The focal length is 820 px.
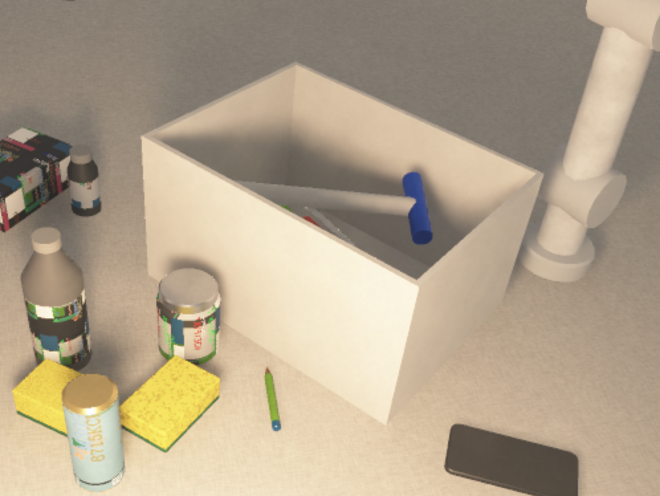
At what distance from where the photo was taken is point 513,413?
1.009 m

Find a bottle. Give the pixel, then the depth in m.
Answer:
(84,182), 1.188 m

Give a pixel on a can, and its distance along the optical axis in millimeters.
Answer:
(94,431), 793 millimeters

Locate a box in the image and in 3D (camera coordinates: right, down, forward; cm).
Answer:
(9, 179), at (-45.1, -9.6, 117.1)

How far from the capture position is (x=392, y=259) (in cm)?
122.0

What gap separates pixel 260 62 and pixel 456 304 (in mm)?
873

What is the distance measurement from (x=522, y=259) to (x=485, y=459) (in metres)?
0.395

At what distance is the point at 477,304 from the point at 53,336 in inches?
20.67

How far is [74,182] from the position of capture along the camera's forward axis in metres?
1.188

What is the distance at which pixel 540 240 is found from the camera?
1233 millimetres

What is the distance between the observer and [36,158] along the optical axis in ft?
3.999

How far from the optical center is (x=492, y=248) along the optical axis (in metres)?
0.999

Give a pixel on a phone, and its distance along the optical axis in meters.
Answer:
[512, 463], 0.936 meters

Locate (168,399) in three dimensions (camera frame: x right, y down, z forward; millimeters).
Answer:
(-182, 172, 923)

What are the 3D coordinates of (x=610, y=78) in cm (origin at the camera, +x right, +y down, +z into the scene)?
(35.2, -21.2, 104.3)

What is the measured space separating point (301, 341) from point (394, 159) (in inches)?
12.47

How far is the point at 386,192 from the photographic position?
1202mm

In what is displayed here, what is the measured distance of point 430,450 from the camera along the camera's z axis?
3.114 ft
